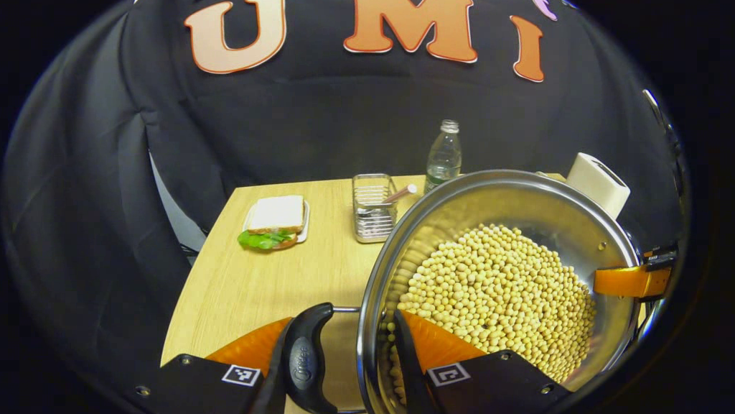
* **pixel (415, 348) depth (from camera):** 91 mm
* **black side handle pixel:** (305, 359)
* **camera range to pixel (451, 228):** 190 mm
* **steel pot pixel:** (499, 194)
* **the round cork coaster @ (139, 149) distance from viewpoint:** No round cork coaster in this image
